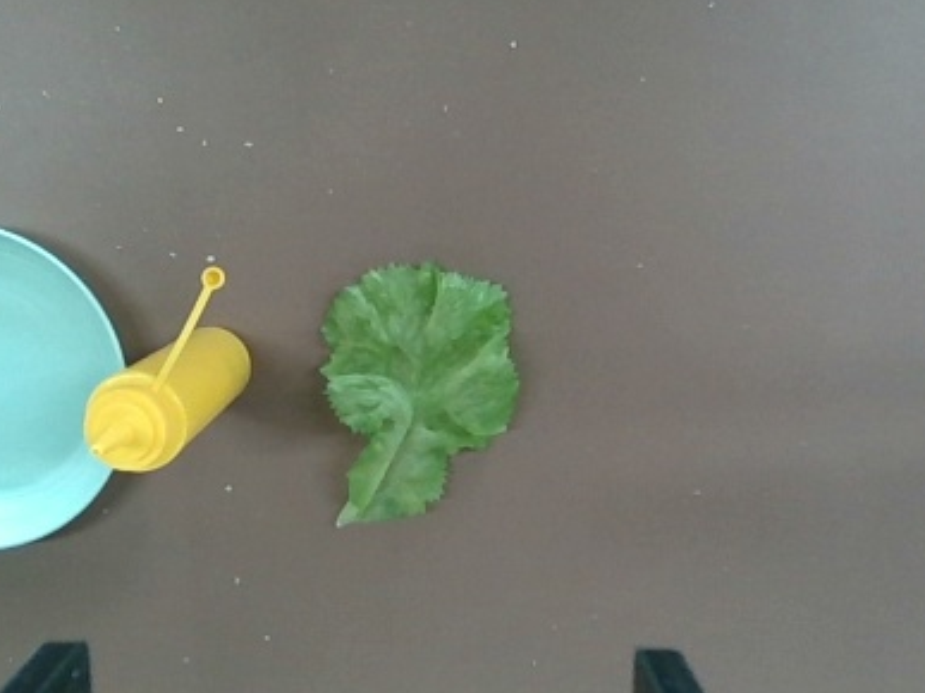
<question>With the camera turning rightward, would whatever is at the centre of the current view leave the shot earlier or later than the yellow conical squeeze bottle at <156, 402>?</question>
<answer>later</answer>
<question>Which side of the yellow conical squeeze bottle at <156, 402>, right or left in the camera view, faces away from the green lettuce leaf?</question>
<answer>left</answer>
